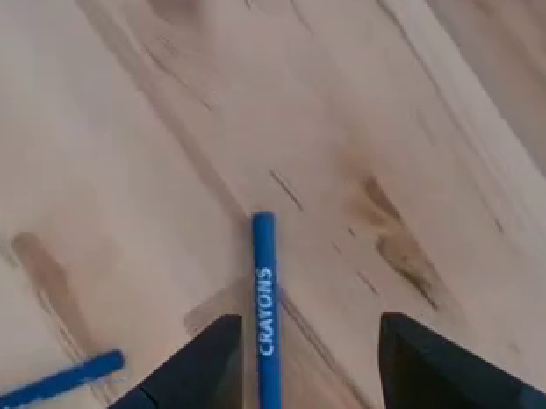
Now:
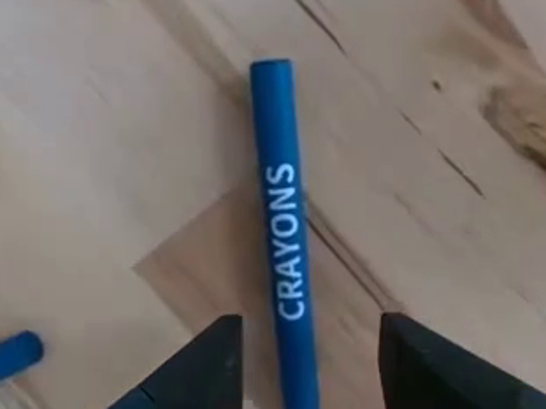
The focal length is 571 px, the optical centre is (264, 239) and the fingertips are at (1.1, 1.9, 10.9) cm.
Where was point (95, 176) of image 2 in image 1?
[165, 265]
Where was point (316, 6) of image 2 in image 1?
[288, 185]
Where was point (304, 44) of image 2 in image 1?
[281, 205]
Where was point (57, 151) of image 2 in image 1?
[146, 250]
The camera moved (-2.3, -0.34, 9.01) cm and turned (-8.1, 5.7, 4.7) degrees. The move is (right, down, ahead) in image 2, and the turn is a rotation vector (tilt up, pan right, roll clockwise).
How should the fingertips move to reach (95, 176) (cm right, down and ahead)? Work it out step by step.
Match in image 1: (165, 265)
Lens distortion: small
With the camera's turn undone = (165, 265) rotated by (8.1, -5.7, -4.7) degrees = (104, 194)
Shift in y = 194 − 176 = 18 px
Pixels from centre = 194 − 239 = -45 px
Depth = (focal length × move down − pixels from centre × move ahead) ÷ shift = (571 × (-0.34) − (-45) × 9.01) ÷ 18 = (-194.14 − (-405.45)) ÷ 18 = 211.31 ÷ 18 = 11.7 cm
Right of the camera = (x − centre x) × depth ÷ focal length = (95 − 264) × 11.7 ÷ 571 = -3.5 cm
Down from the camera = (y − centre y) × depth ÷ focal length = (176 − 239) × 11.7 ÷ 571 = -1.3 cm
Offset = (right, down, depth) − fingertips = (-3.5, -1.3, 11.7) − (1.1, 1.9, 10.9) = (-4.6, -3.2, 0.8) cm
Would closing now pinch that exact spot? no
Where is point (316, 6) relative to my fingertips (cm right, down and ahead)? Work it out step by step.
Match in image 1: (288, 185)
Lens distortion: small
With the camera's turn undone = (288, 185) rotated by (8.1, -5.7, -4.7) degrees = (223, 102)
Shift in y = 102 − 6 = 96 px
Pixels from centre = 102 − 239 = -137 px
Depth = (focal length × move down − pixels from centre × move ahead) ÷ shift = (571 × (-0.34) − (-137) × 9.01) ÷ 96 = (-194.14 − (-1234.37)) ÷ 96 = 1040.23 ÷ 96 = 10.8 cm
Right of the camera = (x − centre x) × depth ÷ focal length = (316 − 264) × 10.8 ÷ 571 = 1.0 cm
Down from the camera = (y − centre y) × depth ÷ focal length = (6 − 239) × 10.8 ÷ 571 = -4.4 cm
Offset = (right, down, depth) − fingertips = (1.0, -4.4, 10.8) − (1.1, 1.9, 10.9) = (-0.1, -6.3, -0.1) cm
Would closing now pinch that exact spot? no
